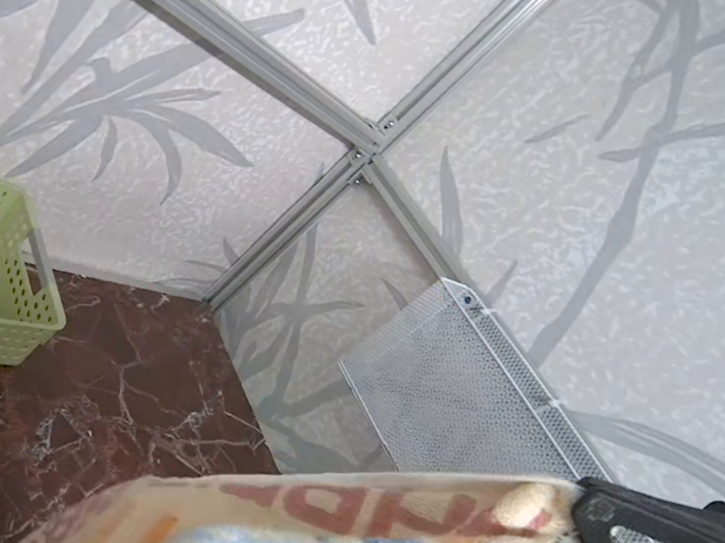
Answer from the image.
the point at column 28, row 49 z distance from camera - 56 cm
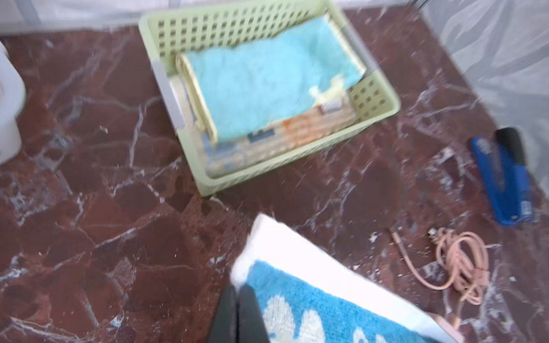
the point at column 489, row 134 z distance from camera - 57 cm
